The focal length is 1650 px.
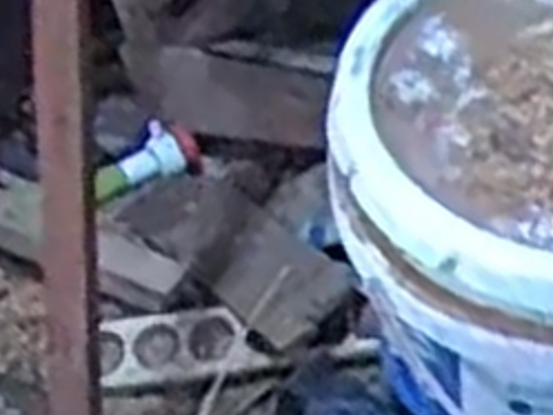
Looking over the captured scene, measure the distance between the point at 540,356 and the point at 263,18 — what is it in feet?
2.637

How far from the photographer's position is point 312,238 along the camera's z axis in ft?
4.463

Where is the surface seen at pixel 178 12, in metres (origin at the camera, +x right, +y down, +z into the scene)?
(-0.090, -0.181, 1.545)

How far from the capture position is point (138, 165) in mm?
1480

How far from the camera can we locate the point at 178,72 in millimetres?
1464

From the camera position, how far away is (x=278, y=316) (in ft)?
4.201

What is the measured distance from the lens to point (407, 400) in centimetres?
100.6

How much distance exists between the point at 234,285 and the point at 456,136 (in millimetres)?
454

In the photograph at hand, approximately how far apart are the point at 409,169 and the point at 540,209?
0.258ft

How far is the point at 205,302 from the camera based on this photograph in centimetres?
135.2

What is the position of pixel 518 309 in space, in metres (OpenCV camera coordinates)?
(0.124, 0.053, 0.843)

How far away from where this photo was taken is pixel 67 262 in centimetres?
106.7

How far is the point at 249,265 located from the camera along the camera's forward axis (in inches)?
52.76

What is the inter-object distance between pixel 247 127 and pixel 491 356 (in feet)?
2.132

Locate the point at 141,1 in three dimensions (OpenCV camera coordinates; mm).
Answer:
(-121, -185, 1496)

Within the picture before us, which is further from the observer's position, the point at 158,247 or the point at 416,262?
the point at 158,247

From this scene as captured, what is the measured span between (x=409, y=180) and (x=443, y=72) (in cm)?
8.6

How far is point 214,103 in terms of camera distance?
4.920 ft

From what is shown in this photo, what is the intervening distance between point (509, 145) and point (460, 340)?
0.371 feet
